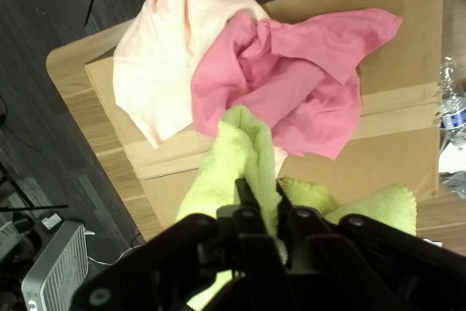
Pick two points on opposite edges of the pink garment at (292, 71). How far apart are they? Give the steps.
Actual span ~ 20.2 cm
Edge pixels: (205, 53), (359, 86)
Apparent span = sqrt((359 - 205)**2 + (86 - 53)**2) = 157 px
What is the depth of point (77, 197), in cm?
202.0
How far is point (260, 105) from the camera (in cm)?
34.9
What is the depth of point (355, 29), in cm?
36.0
